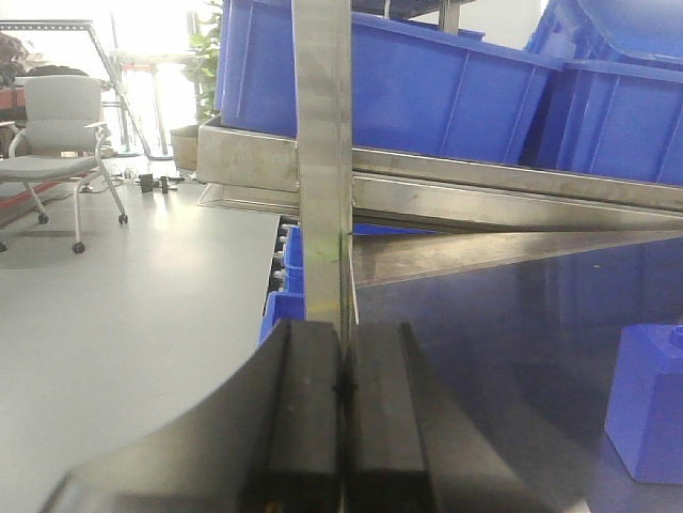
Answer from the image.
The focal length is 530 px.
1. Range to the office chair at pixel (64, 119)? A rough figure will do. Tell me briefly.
Somewhere near 2673 millimetres.
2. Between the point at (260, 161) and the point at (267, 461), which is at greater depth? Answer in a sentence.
The point at (260, 161) is further.
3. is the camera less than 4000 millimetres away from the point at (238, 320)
Yes.
